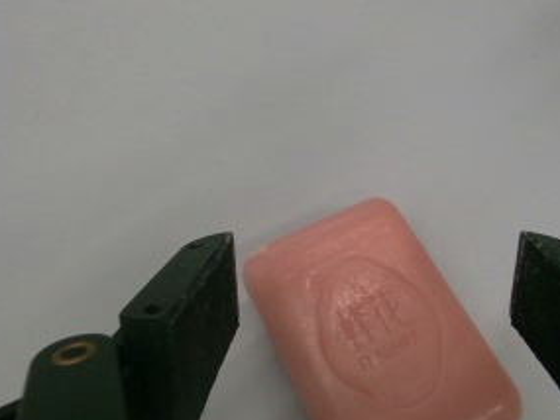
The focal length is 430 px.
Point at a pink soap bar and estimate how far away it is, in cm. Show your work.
Pixel: (382, 340)
Edges: (295, 387), (462, 308)
Apparent size = √((462 - 295)² + (387 - 308)²) = 185 px
True size ≈ 5.1 cm
Depth = focal length × true size / apparent size = 430 × 5.1 / 185 = 11.9 cm
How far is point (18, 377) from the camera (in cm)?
13.6
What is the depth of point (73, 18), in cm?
20.3
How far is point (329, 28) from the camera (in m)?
0.21
